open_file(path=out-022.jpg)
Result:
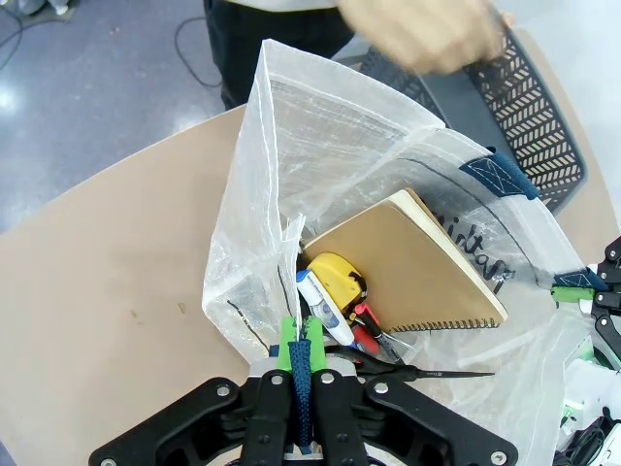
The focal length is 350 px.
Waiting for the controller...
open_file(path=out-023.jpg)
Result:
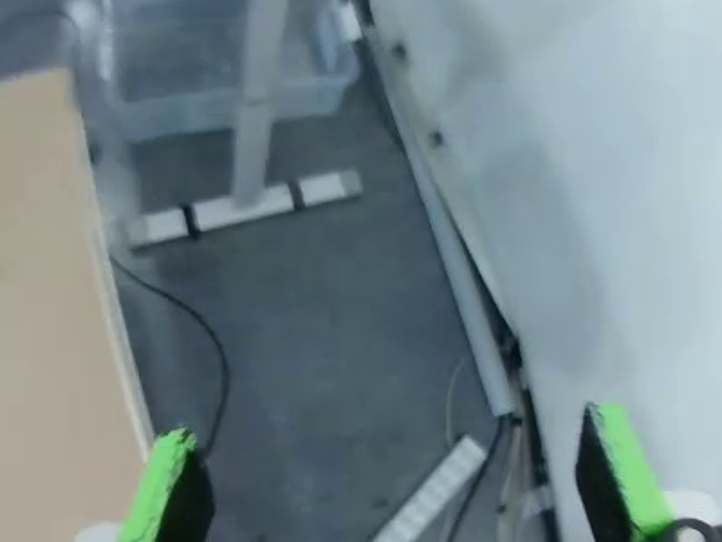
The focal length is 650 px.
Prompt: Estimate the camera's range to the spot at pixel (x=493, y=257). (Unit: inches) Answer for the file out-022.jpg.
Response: around 8.6 in

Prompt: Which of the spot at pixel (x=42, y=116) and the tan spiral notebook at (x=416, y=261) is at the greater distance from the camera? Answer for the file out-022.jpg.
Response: the spot at pixel (x=42, y=116)

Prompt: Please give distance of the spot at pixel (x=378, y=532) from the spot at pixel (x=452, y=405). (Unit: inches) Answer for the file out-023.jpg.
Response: around 11.7 in

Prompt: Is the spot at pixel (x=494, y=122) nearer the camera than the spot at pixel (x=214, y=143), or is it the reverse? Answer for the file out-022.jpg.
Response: the spot at pixel (x=214, y=143)

